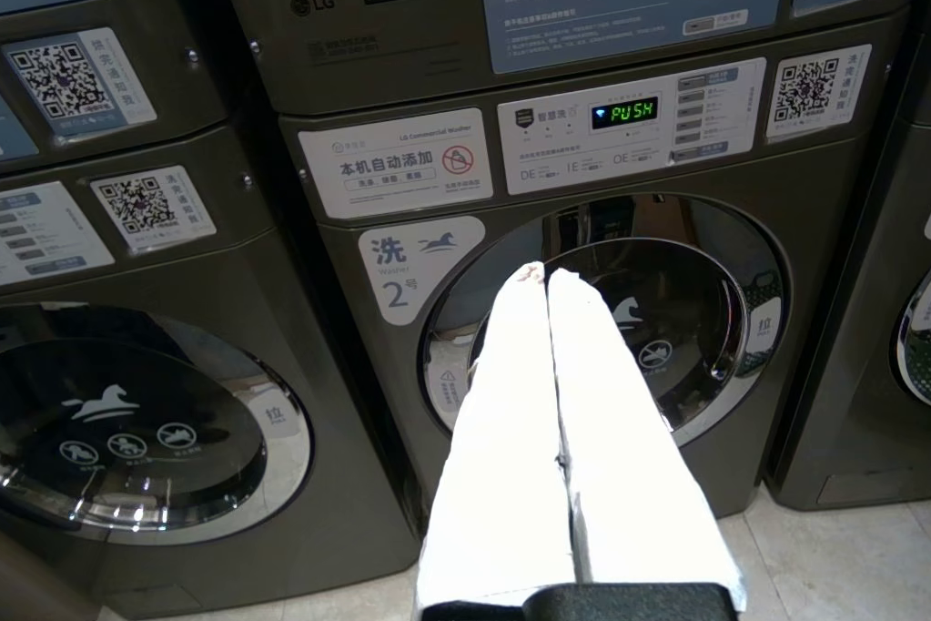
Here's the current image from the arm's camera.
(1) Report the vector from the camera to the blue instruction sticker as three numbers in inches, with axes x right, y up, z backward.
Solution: -15.0, 9.3, -21.2
